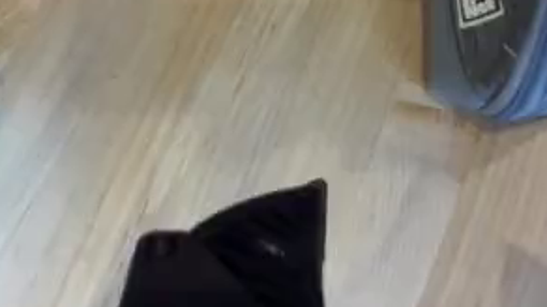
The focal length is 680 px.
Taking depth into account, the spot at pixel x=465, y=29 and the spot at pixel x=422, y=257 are 4.2 inches apart.
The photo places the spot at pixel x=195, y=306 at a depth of 5.5 inches.
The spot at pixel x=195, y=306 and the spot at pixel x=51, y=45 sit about 9.7 inches from each other.
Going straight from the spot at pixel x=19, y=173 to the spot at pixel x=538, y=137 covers 9.9 inches.
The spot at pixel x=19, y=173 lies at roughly 13.1 inches from the camera.
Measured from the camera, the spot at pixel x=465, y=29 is 11.8 inches away.
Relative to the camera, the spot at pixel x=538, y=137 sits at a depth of 13.0 inches.
